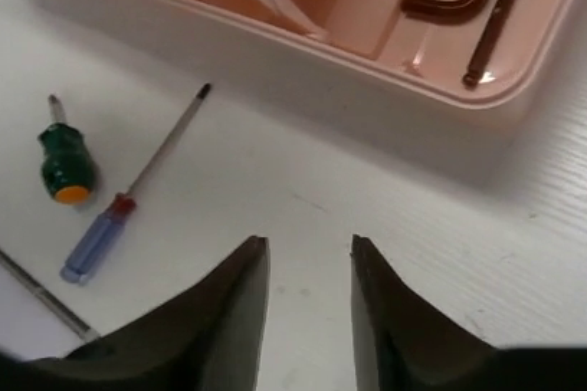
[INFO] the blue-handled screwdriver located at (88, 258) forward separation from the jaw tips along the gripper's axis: 12.9 cm
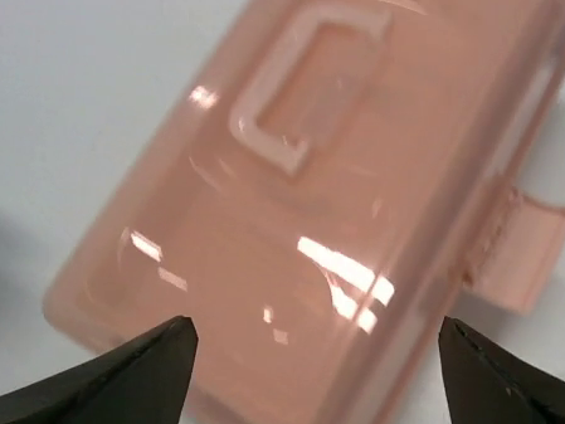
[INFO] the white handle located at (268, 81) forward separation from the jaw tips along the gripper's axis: 20.6 cm
